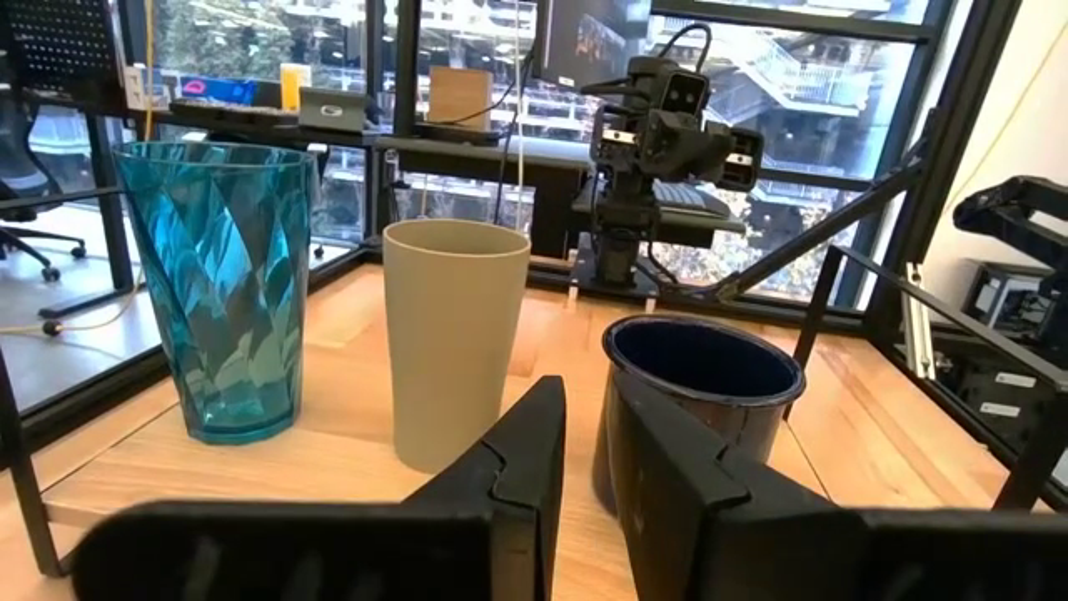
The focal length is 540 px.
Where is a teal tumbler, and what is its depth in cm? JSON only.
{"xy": [221, 197], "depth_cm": 24.8}
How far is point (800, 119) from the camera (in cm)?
315.2
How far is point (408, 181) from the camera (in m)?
1.213
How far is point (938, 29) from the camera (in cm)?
300.7
